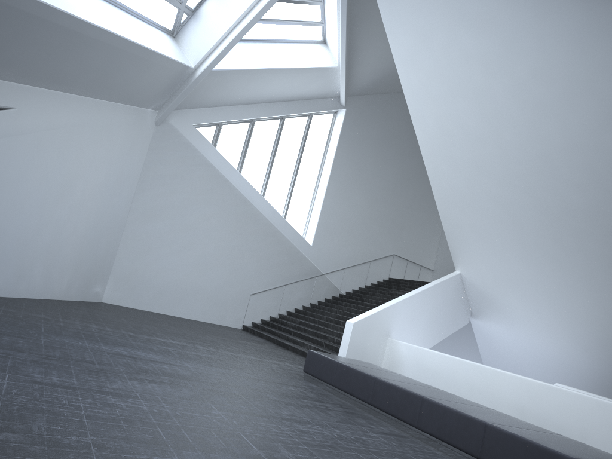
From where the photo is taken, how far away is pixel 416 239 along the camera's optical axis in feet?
84.3

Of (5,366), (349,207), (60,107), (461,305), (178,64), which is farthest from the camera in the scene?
(349,207)

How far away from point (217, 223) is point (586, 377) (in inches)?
475

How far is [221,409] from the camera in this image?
19.8 ft

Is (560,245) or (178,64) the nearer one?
(560,245)

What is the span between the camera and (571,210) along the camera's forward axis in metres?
11.2

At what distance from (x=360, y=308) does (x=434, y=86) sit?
363 inches

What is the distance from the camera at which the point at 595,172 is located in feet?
32.7

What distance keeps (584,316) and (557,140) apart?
509 cm

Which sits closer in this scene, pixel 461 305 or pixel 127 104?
pixel 127 104

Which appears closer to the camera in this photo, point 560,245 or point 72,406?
point 72,406

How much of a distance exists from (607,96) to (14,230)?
448 inches

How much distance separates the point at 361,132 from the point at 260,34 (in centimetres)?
719

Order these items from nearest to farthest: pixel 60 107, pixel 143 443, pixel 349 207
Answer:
pixel 143 443 → pixel 60 107 → pixel 349 207

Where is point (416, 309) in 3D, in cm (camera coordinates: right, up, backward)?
(323, -234, -1554)

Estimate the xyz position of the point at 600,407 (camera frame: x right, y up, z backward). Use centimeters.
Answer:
(497, -301, -893)

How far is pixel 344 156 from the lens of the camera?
21971 millimetres

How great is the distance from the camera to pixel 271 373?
992 centimetres

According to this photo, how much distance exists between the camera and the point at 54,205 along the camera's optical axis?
12.0 meters

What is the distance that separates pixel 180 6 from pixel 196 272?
8223 mm

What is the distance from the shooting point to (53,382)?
538cm

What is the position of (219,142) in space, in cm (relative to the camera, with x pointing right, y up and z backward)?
(-303, 305, -1860)

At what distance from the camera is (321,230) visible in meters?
21.4
